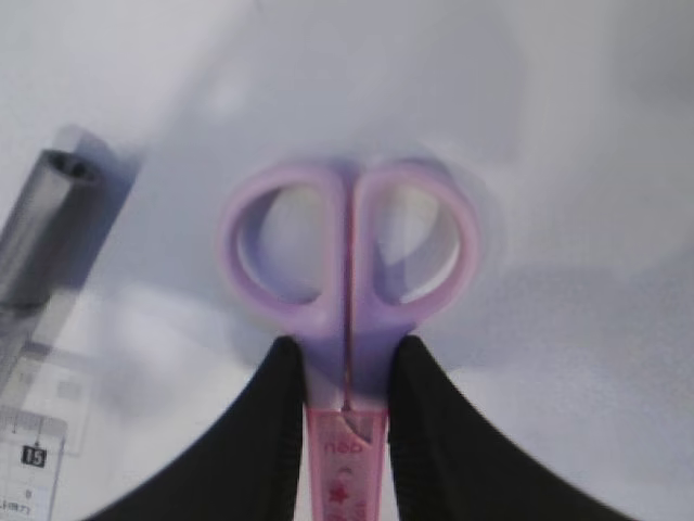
Q1. What distance is the spot at (206, 77) from the camera at? Reply in plain English.
A1. 10.2 centimetres.

Q2. does the spot at (55, 338) exceed 20 centimetres in distance from the camera
A2. No.

Q3. What depth would a depth sensor at the camera report for the spot at (297, 225)? Reply in plain English.
A3. That's 11.1 centimetres.

Q4. Find the real distance, not the image one, between the spot at (504, 63) and the spot at (297, 225). Reply in plain English.
A4. 5.1 centimetres or so.

Q5. Tell me how far into the scene the spot at (174, 25) sits, measured from the camera. Reply in plain English.
A5. Around 9.9 centimetres.

